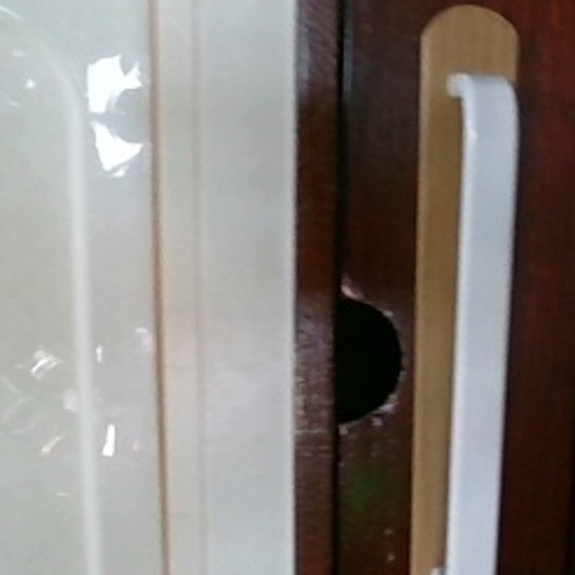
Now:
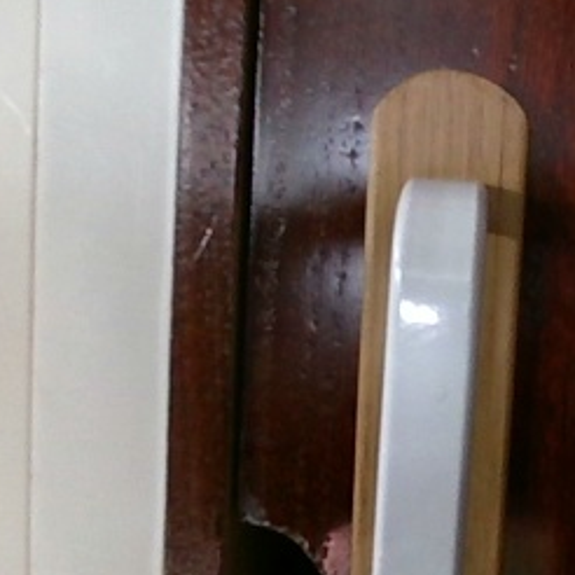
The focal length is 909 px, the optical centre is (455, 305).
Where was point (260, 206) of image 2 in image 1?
[351, 95]
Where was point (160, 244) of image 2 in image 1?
[283, 120]
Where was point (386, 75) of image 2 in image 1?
[429, 8]
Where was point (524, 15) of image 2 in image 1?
out of view
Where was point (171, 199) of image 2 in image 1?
[292, 90]
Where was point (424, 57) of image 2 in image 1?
out of view
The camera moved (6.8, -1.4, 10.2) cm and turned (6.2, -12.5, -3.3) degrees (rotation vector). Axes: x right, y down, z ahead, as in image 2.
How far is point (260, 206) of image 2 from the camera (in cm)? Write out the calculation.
Match in image 1: (351, 95)
Lens distortion: small
With the camera's turn undone = (351, 95) rotated by (-6.2, 12.5, 3.3) degrees = (560, 197)
Shift in x = 560 - 260 = 300 px
Pixels from centre = 560 - 455 = 105 px
Depth = (focal length * move right - pixels from centre * move ahead) / shift = (909 * 6.8 - 105 * 10.2) / 300 = (6181.2 - 1071) / 300 = 5110.2 / 300 = 17.0 cm
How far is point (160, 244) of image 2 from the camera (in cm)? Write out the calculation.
Match in image 1: (283, 120)
Lens distortion: small
With the camera's turn undone = (283, 120) rotated by (-6.2, 12.5, 3.3) degrees = (492, 219)
Shift in x = 492 - 160 = 332 px
Pixels from centre = 492 - 455 = 37 px
Depth = (focal length * move right - pixels from centre * move ahead) / shift = (909 * 6.8 - 37 * 10.2) / 332 = (6181.2 - 377.4) / 332 = 5803.8 / 332 = 17.5 cm
